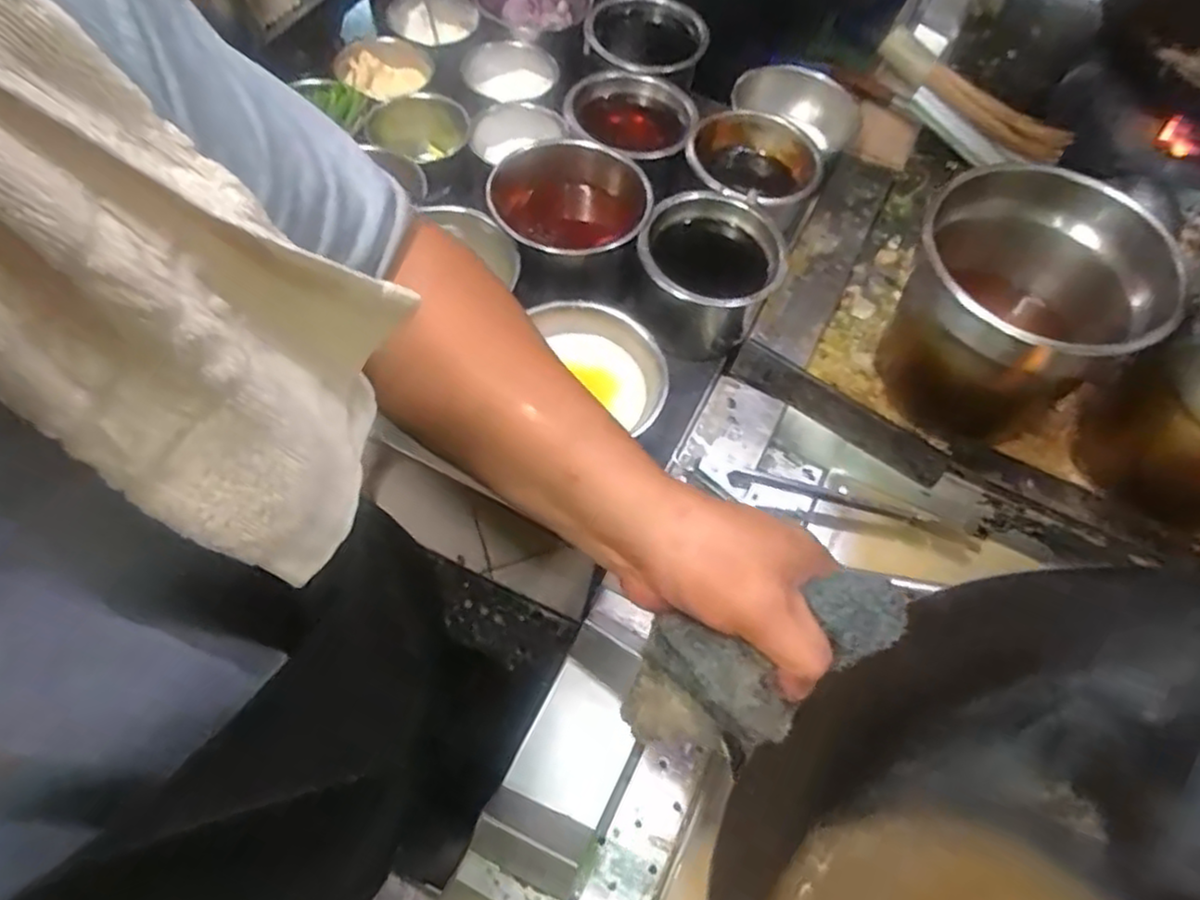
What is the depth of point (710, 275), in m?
0.72
